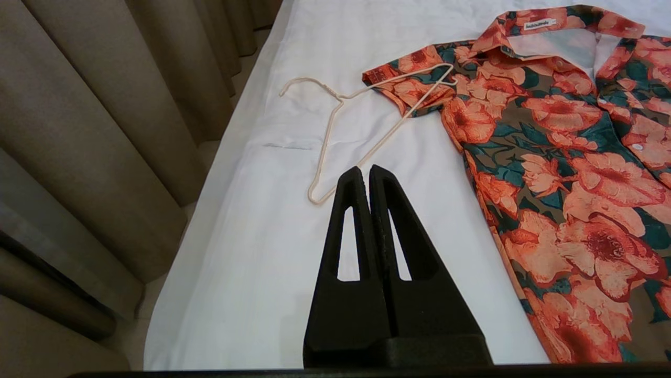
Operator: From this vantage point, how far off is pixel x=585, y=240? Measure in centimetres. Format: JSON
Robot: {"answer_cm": 35.7}
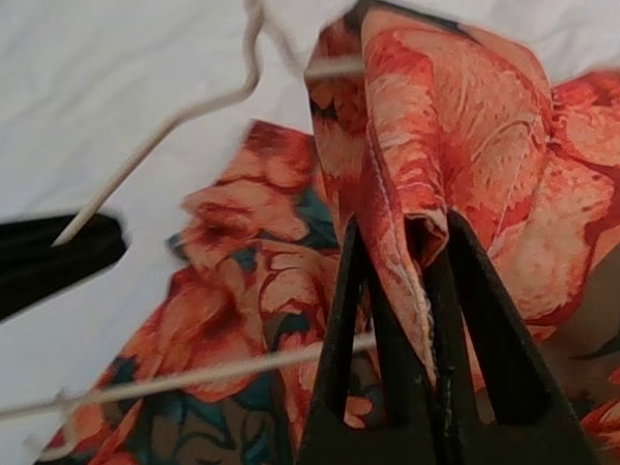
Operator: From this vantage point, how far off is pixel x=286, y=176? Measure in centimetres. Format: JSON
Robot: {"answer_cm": 54.7}
